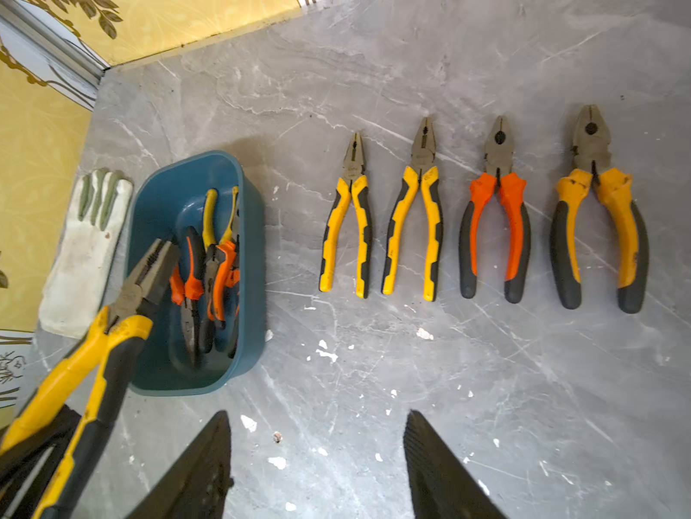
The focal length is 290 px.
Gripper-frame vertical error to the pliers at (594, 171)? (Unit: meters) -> Up by 0.041 m.
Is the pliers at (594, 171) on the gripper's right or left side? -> Right.
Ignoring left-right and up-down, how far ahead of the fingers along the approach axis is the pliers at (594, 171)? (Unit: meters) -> 0.189 m.
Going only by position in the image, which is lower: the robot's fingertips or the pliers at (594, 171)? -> The robot's fingertips.
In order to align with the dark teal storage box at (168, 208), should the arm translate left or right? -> Left.
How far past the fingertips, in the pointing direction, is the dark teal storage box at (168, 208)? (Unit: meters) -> 0.308 m.
